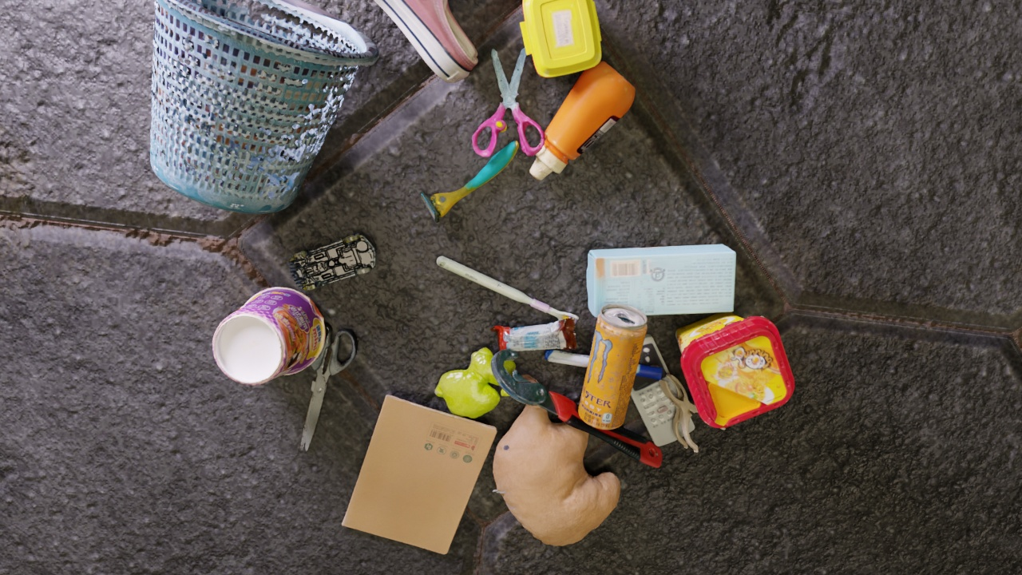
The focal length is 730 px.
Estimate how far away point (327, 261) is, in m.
0.859
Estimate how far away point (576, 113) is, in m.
0.804
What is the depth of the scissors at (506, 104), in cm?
83.3
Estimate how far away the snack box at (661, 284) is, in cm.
88.8
